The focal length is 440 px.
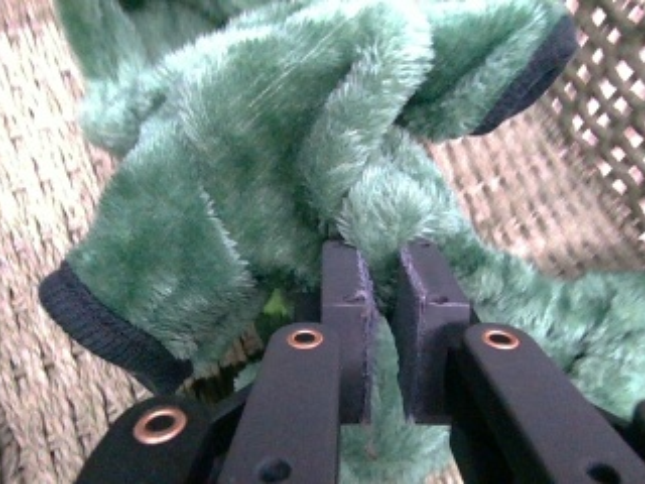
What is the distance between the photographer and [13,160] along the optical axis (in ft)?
0.624

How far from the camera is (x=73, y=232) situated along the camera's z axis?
0.180m

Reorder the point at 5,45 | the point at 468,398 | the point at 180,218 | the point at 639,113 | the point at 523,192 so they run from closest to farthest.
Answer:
1. the point at 468,398
2. the point at 180,218
3. the point at 639,113
4. the point at 523,192
5. the point at 5,45

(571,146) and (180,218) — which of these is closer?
(180,218)

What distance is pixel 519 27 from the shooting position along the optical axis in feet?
0.309

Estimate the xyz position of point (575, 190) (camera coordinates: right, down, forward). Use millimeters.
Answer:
(112, -23, 190)

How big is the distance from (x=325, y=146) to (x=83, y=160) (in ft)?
0.463

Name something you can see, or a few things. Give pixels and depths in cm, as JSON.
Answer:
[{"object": "green fleece", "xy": [242, 170], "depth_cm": 10.4}]

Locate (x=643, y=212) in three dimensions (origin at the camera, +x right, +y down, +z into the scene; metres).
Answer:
(0.132, -0.012, 0.174)

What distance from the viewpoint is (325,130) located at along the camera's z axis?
9.6cm

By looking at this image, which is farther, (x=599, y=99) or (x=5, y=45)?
(x=5, y=45)

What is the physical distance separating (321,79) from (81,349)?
0.137m

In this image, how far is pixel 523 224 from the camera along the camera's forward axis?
0.185 meters

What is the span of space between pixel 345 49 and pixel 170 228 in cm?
5.7

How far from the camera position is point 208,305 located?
10.7 centimetres

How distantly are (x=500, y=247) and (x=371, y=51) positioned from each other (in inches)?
4.71

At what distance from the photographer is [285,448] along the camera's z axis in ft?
0.165

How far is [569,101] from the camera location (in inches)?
7.35
